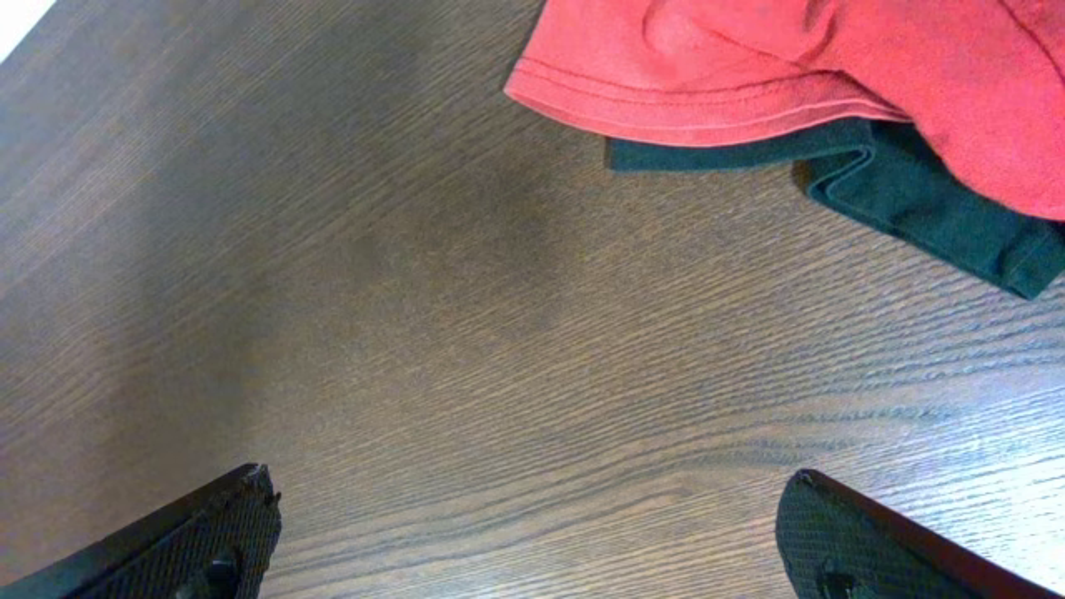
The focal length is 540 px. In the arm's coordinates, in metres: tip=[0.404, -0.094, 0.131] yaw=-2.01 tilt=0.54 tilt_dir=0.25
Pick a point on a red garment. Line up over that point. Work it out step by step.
Red garment: pixel (782, 59)
Going straight down, the gripper lands at: (649, 376)
Error right in the image ≈ 0.049 m
Error up in the image ≈ 0.119 m
Image right, in the arm's axes = (cos(yaw), sin(yaw)) = (cos(-2.01), sin(-2.01)) = (-0.425, -0.905)
Image up, in the arm's axes = (-sin(yaw), cos(yaw)) = (0.905, -0.425)
Move = error right × image right + error up × image up = 0.049 × (-0.425, -0.905) + 0.119 × (0.905, -0.425) = (0.087, -0.095) m
Target = tip + move = (0.404, -0.094) + (0.087, -0.095) = (0.491, -0.189) m
Length of the move = √(0.087² + (-0.095)²) = 0.129 m
Lined up before moving (within 0.02 m)? 0.129 ≥ 0.02, so no
